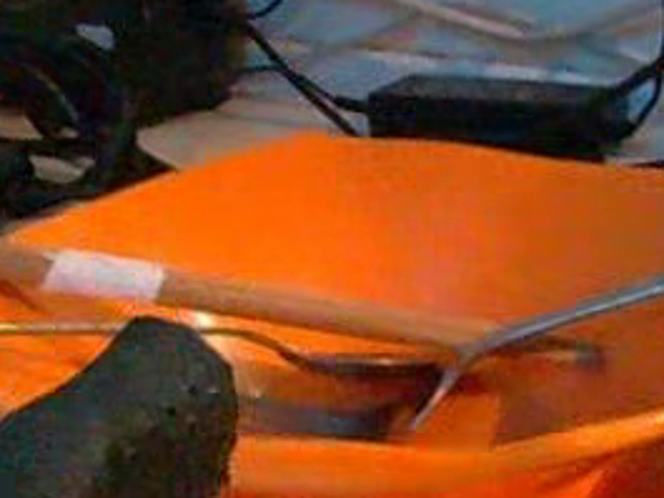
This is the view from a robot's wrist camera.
Input: Distance of pixel (542, 346) from the lens? Answer in m. Digits only.
Output: 0.248
Input: If I'm looking through this camera, how far away is pixel (184, 439)? Answer in m. Digits only.
Output: 0.086
Input: Next, the distance between pixel (184, 439) and pixel (364, 56). Answer in m. Digits only.
Output: 0.525
Input: What distance is there between pixel (657, 419) and pixel (38, 456)? Answer in m. Digits only.
Output: 0.106
Input: Find the depth of pixel (364, 56). Answer in m. Digits only.
Output: 0.595
Input: Can you estimate how far pixel (492, 406) is from pixel (542, 346)? Answer in m. Digits only.
Output: 0.021
